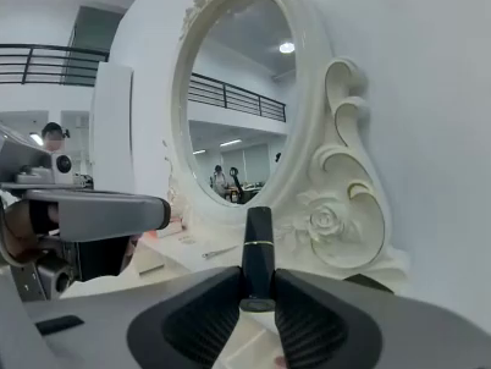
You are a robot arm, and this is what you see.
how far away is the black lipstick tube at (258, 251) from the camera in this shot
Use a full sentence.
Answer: The depth of the black lipstick tube at (258, 251) is 113 mm.
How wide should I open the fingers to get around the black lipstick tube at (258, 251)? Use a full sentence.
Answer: To fit around the black lipstick tube at (258, 251), the fingers should spread 20 mm.
